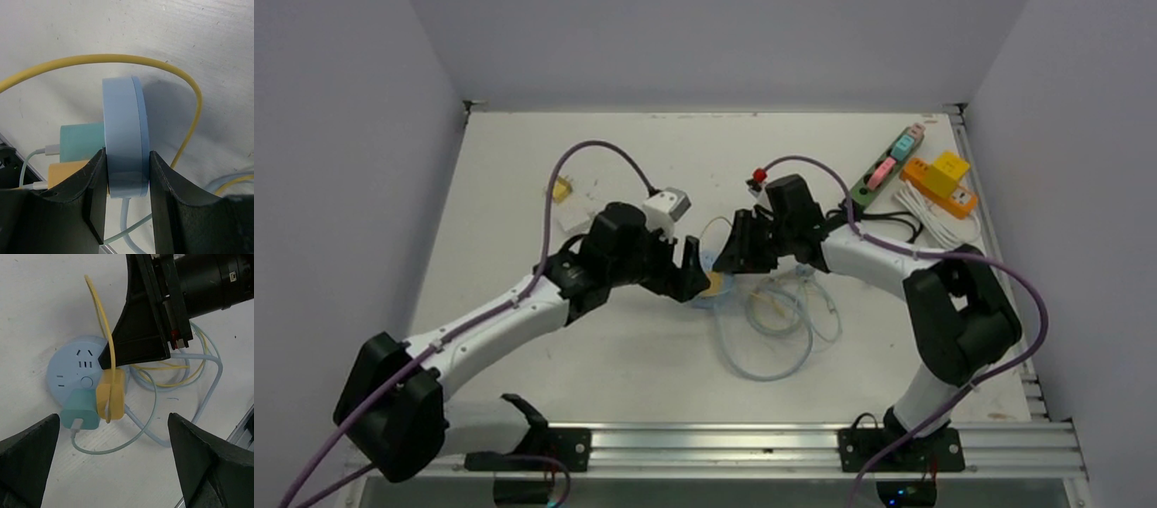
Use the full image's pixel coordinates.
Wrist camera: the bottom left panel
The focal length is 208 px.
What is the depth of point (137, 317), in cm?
19.5
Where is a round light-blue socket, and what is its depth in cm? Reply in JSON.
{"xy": [77, 372], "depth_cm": 24.1}
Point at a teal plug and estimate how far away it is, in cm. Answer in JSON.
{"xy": [80, 409], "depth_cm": 21.5}
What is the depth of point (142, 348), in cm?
20.9
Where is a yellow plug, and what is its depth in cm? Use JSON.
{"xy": [111, 399], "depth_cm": 20.7}
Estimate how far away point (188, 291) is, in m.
0.17
